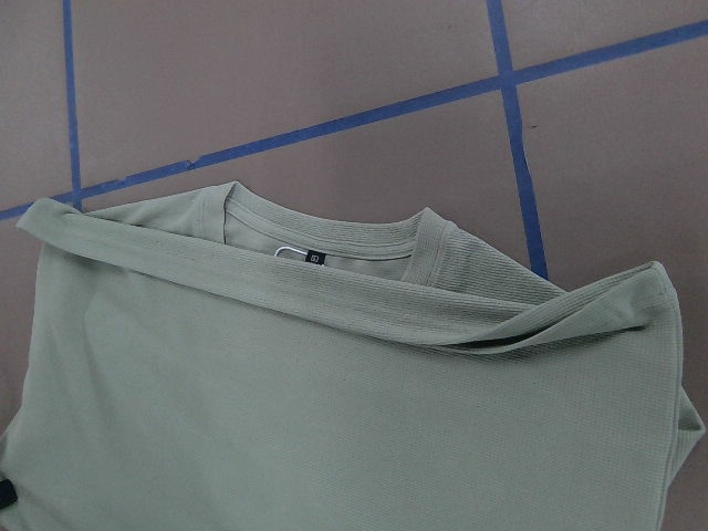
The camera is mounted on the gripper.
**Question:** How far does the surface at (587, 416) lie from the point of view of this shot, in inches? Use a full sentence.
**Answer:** Measured from the camera, the surface at (587, 416) is 12.6 inches away.

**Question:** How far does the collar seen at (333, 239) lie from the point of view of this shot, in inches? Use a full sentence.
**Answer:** Measured from the camera, the collar seen at (333, 239) is 15.3 inches away.

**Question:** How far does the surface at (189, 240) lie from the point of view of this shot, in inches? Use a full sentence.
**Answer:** Measured from the camera, the surface at (189, 240) is 16.9 inches away.

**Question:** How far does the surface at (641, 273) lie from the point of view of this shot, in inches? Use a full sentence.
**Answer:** Measured from the camera, the surface at (641, 273) is 12.2 inches away.

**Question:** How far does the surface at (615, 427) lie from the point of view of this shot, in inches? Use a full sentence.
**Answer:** Measured from the camera, the surface at (615, 427) is 12.4 inches away.

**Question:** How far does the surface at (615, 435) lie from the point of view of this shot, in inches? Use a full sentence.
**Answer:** Measured from the camera, the surface at (615, 435) is 12.4 inches away.

